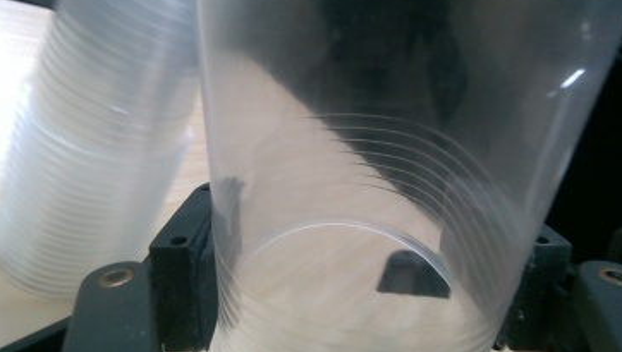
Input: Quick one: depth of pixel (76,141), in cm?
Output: 14.0 centimeters
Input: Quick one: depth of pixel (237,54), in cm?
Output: 5.9 centimeters
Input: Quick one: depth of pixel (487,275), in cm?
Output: 6.7 centimeters
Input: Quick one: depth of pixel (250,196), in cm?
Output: 6.7 centimeters
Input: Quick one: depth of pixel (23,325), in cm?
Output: 16.5 centimeters
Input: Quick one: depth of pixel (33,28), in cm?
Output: 36.3 centimeters
